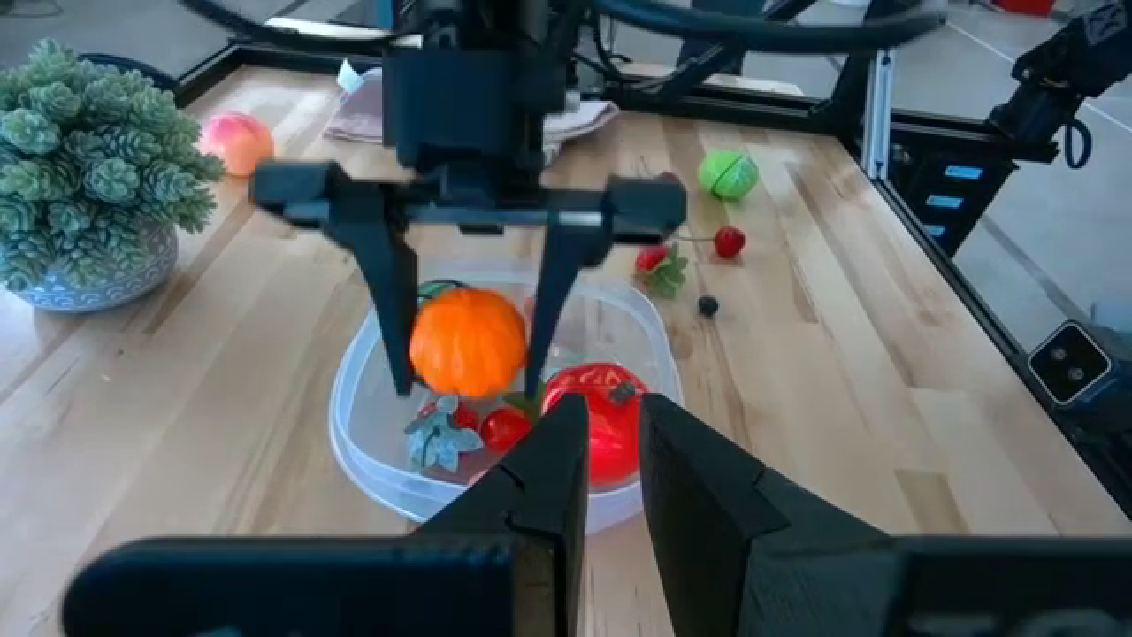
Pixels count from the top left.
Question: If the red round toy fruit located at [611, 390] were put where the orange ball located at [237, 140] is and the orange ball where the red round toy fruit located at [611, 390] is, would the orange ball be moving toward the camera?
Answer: yes

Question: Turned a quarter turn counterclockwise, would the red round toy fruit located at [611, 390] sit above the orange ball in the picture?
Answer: yes

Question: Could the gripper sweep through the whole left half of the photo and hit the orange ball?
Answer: yes

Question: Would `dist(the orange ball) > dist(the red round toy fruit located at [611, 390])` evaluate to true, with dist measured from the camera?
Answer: yes

